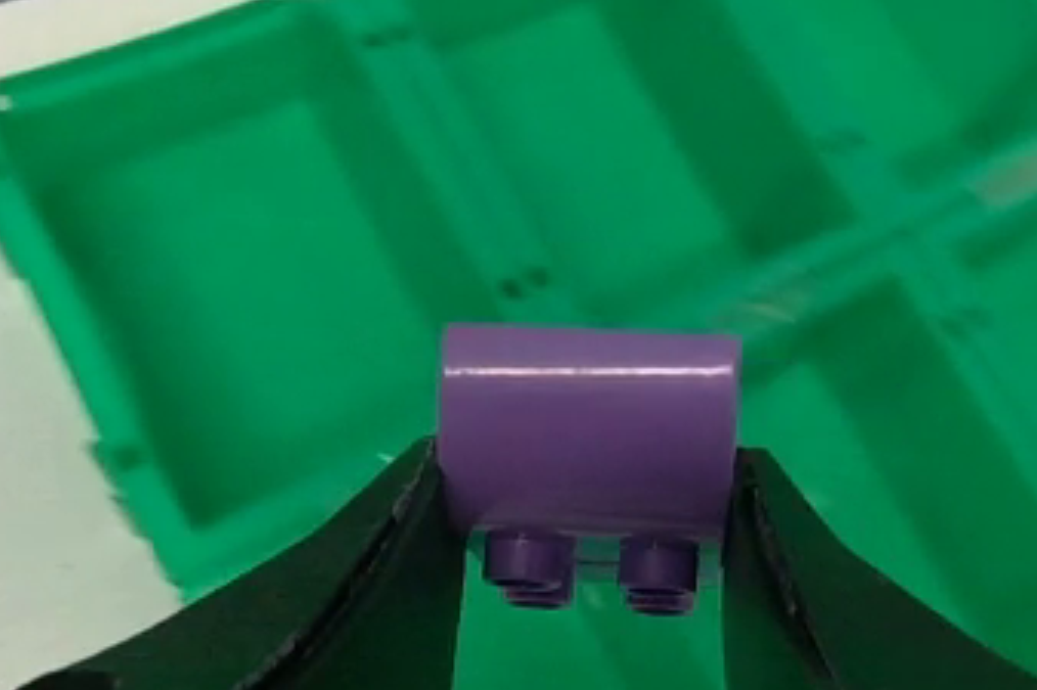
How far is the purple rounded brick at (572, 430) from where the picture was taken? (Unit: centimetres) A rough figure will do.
Approx. 13 centimetres

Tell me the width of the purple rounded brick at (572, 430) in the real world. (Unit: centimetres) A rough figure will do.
Approx. 3 centimetres

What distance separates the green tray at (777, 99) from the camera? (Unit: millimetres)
Approx. 400 millimetres

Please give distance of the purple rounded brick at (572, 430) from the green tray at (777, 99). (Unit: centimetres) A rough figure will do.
Approx. 29 centimetres

